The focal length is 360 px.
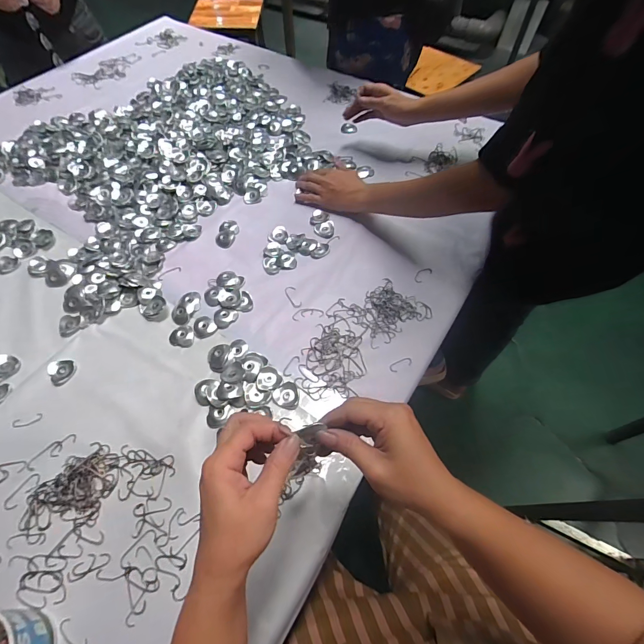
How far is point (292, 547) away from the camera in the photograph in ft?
1.34

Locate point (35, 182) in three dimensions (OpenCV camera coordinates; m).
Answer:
(-0.577, -0.282, 0.733)

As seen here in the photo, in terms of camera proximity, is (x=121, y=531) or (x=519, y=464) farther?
(x=519, y=464)

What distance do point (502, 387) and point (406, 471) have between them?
49.56 inches

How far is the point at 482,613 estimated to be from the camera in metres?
0.44

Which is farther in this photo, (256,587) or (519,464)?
(519,464)

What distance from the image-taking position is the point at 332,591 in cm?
48.6

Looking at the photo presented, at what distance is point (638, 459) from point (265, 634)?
125.6 centimetres

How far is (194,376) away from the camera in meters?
0.52

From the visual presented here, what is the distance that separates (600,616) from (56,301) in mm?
748

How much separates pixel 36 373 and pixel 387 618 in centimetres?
57.4

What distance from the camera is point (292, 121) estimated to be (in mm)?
824

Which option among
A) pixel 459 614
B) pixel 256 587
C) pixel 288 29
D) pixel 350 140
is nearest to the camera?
pixel 256 587

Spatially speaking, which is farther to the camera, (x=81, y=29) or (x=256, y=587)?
(x=81, y=29)

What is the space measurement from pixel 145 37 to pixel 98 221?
2.483ft

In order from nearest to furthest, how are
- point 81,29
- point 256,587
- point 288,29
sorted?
1. point 256,587
2. point 81,29
3. point 288,29

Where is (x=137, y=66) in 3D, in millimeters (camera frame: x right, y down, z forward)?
(-493, -683, 972)

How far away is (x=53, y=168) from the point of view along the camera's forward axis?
745 millimetres

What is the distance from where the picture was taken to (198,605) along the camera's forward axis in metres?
0.25

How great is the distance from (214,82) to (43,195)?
481 millimetres

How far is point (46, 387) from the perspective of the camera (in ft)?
1.68

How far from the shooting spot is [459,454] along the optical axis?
128.0 centimetres

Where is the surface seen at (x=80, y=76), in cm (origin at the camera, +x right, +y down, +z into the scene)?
(-63.4, -64.4, 95.4)
